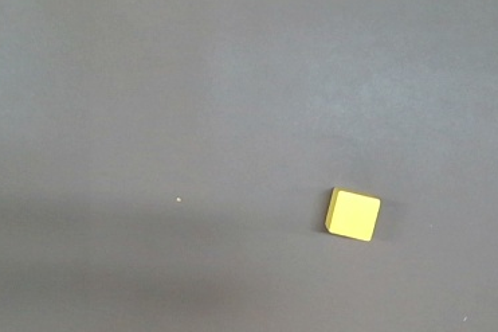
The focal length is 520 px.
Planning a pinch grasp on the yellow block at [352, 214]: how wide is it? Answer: About 5.5 centimetres.
